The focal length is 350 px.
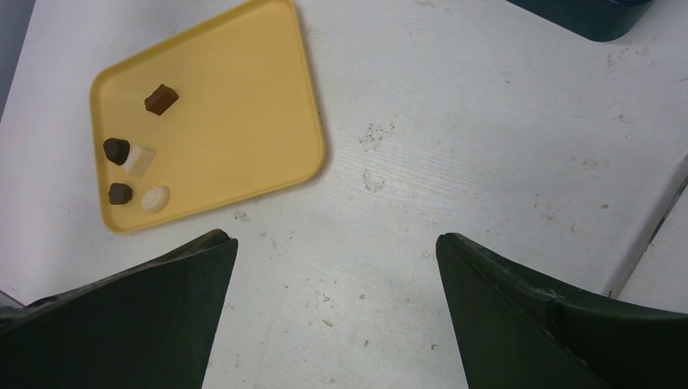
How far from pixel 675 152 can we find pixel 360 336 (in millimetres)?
302

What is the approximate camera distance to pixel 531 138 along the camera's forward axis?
30.4 centimetres

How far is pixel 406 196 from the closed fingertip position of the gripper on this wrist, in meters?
0.20

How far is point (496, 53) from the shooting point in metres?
0.32

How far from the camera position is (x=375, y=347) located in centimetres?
33.1

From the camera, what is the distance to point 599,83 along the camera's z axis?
291 millimetres

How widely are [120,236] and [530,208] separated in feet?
1.53

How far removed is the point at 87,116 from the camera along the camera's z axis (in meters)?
0.48

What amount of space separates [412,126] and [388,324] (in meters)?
0.19

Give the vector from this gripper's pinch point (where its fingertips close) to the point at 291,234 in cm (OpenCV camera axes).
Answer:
(-4.9, 2.4, 21.9)

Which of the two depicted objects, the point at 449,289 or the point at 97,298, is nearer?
the point at 97,298

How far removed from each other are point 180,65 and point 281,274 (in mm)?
286

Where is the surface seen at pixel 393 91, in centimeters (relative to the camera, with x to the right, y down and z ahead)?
(5.1, -10.2, 34.7)

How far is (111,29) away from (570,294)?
599 mm

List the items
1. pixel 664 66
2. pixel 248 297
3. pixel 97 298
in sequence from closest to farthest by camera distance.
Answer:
pixel 97 298, pixel 664 66, pixel 248 297

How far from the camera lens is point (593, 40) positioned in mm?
294

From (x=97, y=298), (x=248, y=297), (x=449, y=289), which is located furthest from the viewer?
(x=248, y=297)

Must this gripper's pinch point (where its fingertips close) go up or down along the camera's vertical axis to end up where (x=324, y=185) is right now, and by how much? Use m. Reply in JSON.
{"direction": "up", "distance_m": 0.027}

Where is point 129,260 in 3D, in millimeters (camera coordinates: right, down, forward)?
(-264, 83, 435)

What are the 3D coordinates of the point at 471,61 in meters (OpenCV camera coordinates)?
(0.121, -0.123, 0.326)

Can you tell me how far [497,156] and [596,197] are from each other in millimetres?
83

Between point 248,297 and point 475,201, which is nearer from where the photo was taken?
point 475,201

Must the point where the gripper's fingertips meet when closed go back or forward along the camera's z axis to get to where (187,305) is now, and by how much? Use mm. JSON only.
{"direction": "back", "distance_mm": 43}

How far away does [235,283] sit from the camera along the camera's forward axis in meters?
0.38

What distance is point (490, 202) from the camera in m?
0.31

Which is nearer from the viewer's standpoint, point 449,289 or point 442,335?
point 449,289

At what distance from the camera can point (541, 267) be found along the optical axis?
0.962ft
